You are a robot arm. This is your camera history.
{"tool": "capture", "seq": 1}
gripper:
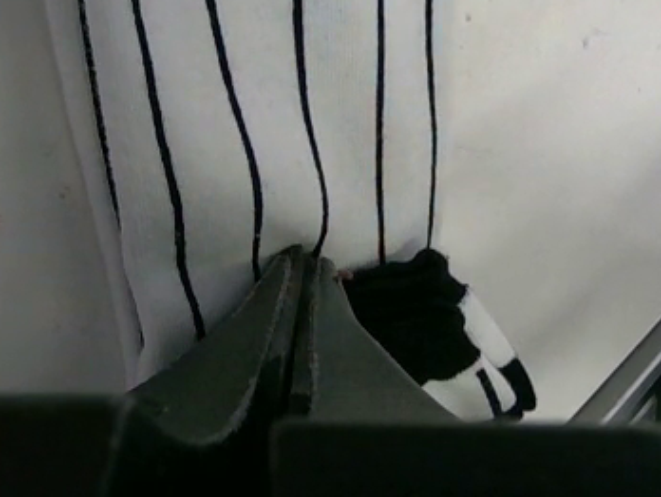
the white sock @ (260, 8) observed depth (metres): 0.124
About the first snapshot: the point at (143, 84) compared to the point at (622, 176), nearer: point at (143, 84)
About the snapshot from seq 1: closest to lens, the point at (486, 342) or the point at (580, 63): point at (486, 342)
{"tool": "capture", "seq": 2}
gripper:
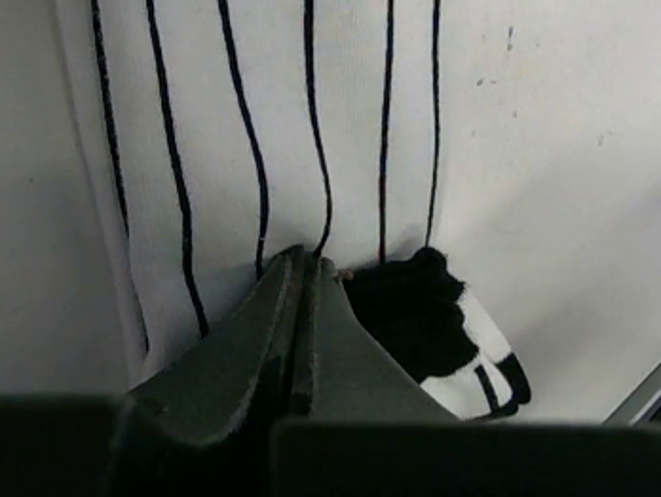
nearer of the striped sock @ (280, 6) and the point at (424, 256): striped sock @ (280, 6)
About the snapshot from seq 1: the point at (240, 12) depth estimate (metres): 0.122
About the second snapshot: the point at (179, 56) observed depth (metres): 0.113
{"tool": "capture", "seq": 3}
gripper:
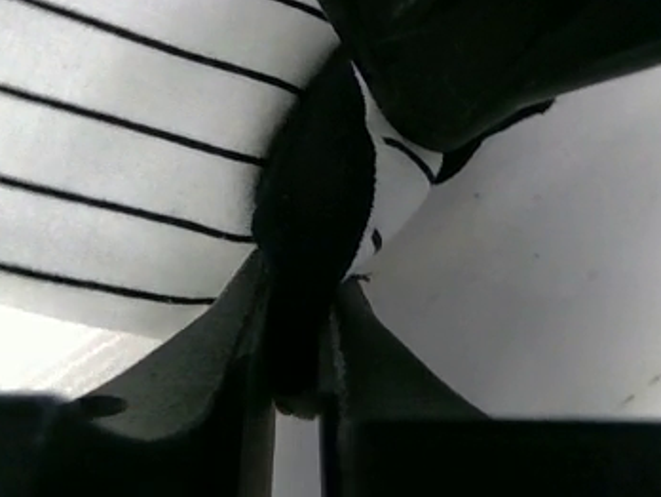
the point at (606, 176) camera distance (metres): 0.162
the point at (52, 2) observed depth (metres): 0.149
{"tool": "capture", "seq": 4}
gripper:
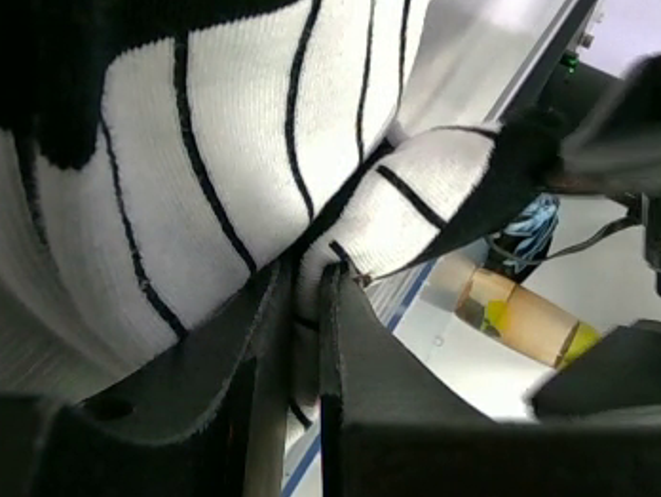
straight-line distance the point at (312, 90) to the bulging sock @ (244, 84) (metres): 0.019
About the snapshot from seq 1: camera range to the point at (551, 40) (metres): 0.193
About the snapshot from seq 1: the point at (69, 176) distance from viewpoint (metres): 0.112
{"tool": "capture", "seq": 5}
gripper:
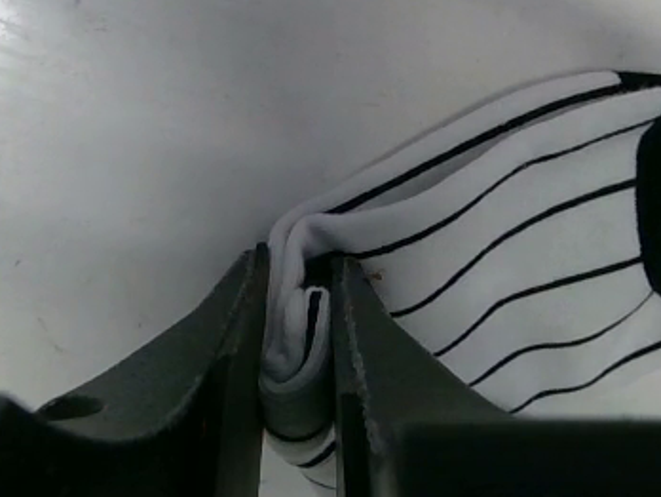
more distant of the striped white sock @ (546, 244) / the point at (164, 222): striped white sock @ (546, 244)
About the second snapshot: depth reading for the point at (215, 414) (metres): 0.074
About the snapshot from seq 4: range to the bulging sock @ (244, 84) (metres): 0.103
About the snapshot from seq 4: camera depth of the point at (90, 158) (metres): 0.079
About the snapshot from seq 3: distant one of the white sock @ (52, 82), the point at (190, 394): white sock @ (52, 82)
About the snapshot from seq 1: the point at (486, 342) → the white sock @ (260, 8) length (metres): 0.089
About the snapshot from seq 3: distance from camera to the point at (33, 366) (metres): 0.155
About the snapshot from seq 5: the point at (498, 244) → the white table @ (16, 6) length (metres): 0.110
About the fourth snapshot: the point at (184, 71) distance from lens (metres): 0.091
